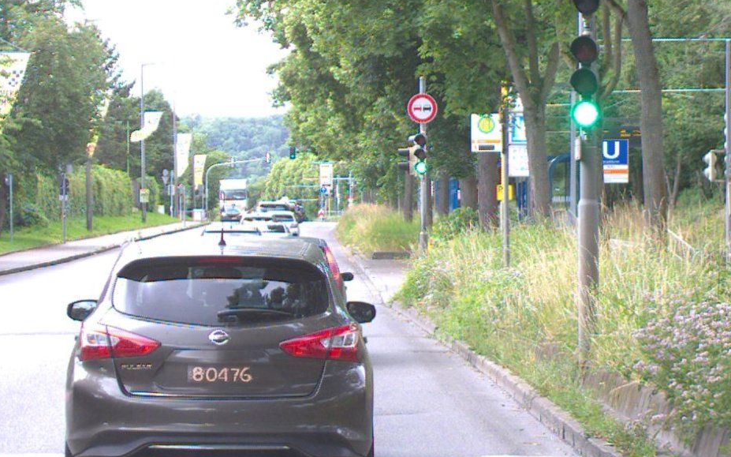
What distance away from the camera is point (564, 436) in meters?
20.8

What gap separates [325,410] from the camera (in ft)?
47.7

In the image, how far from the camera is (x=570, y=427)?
845 inches

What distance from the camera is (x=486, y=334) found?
1363 inches

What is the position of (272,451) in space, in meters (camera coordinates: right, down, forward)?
(-0.50, 1.19, 14.43)

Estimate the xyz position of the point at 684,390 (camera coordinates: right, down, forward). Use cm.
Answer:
(197, 99, 1669)

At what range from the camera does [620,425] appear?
19044 millimetres

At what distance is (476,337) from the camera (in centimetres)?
3510

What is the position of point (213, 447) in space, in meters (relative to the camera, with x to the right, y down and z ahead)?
(-0.81, 1.16, 14.37)

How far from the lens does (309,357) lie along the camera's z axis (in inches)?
576

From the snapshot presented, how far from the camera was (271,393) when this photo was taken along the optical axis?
47.7 feet

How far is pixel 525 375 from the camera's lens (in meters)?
26.9
